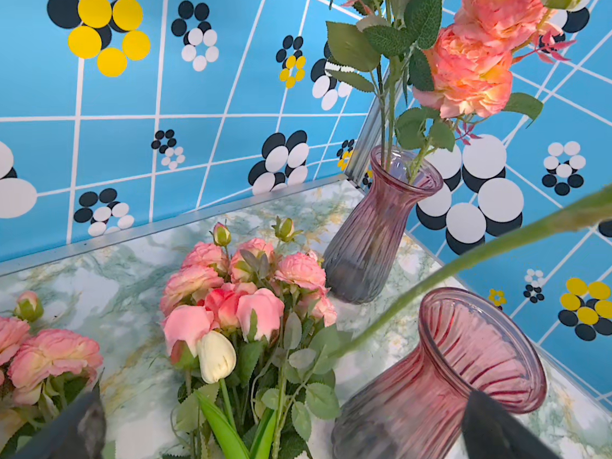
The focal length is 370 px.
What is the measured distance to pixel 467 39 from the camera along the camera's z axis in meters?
0.280

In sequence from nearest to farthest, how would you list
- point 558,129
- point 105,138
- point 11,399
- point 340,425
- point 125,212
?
point 11,399 < point 340,425 < point 105,138 < point 125,212 < point 558,129

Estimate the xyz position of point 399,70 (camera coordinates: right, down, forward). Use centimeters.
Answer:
(8.7, -14.2, 34.6)

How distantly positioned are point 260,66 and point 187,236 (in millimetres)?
280

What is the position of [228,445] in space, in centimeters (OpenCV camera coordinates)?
(-7.2, 18.4, 34.5)

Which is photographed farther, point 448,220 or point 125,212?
point 448,220

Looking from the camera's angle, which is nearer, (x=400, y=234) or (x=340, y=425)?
(x=340, y=425)

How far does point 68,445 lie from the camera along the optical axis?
0.080 m

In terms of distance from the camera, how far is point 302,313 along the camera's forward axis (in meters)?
0.444

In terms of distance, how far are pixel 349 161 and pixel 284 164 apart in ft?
0.715

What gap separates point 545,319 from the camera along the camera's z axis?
70.7 centimetres

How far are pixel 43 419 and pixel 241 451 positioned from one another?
0.187 m

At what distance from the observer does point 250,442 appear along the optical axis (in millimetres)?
362

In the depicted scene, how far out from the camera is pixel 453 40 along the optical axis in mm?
284

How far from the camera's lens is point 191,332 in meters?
0.387

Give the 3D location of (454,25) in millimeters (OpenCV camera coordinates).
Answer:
(114, -149, 287)

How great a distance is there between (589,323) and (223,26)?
73.1cm

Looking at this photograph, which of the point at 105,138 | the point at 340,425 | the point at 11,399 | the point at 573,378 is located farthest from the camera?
the point at 573,378

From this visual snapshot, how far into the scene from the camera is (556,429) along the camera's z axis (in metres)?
0.549

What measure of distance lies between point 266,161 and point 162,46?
312 mm

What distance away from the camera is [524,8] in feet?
0.834

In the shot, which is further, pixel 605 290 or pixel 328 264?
pixel 605 290

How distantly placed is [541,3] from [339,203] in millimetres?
559
